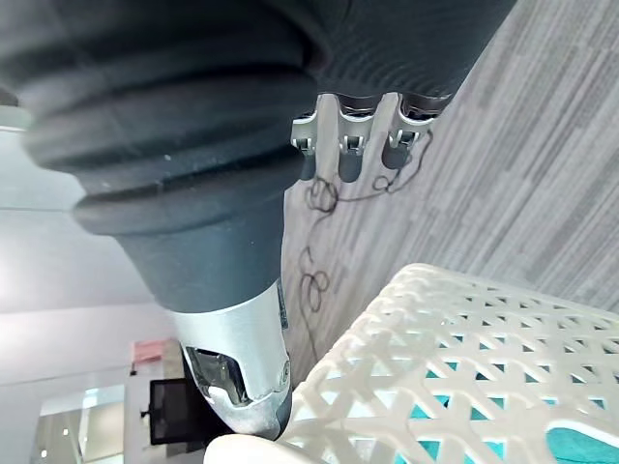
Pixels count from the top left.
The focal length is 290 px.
Give me the range from the camera to point <436, 171>.
Options: 942 millimeters | 647 millimeters
942 millimeters
Can you tell how far point <410, 326> is from the camera?
Options: 414 millimeters | 274 millimeters | 181 millimeters | 119 millimeters
181 millimeters
How far off is point <422, 283> from whoever took this picture?
Options: 216 millimeters | 108 millimeters | 55 millimeters | 429 millimeters
216 millimeters
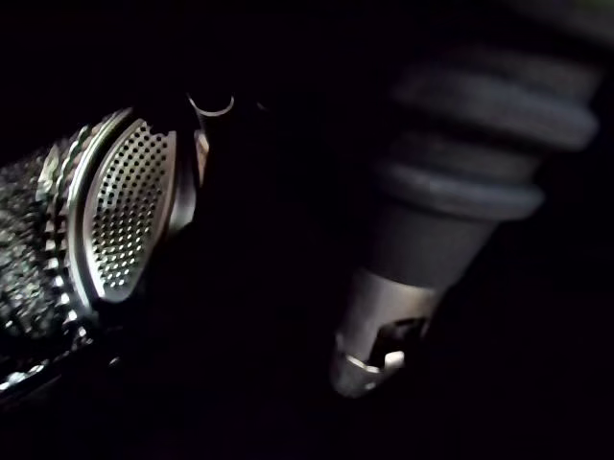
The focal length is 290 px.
Give me the range from the camera to point <529, 181>.
Options: 159 millimeters | 76 millimeters
76 millimeters
Can you tell how far point <373, 341> is from the camera?
Options: 53 millimeters | 94 millimeters
94 millimeters
How far off is point <81, 308> from whoever took this picture?
Options: 463 millimeters | 932 millimeters
463 millimeters
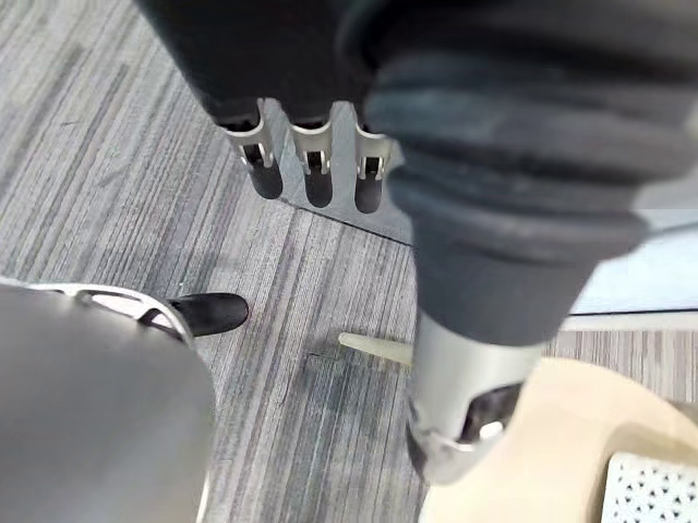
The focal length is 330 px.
Give me the range from the camera to point <673, 120>.
Options: 167 millimeters | 91 millimeters | 50 millimeters | 307 millimeters
50 millimeters
Can you tell how far point <12, 271> is from the camera?
Options: 1954 millimeters | 223 millimeters | 459 millimeters | 947 millimeters
459 millimeters
How far off is point <194, 244> from whoever took this picture?
Options: 550 millimeters | 156 millimeters | 293 millimeters | 1033 millimeters
550 millimeters
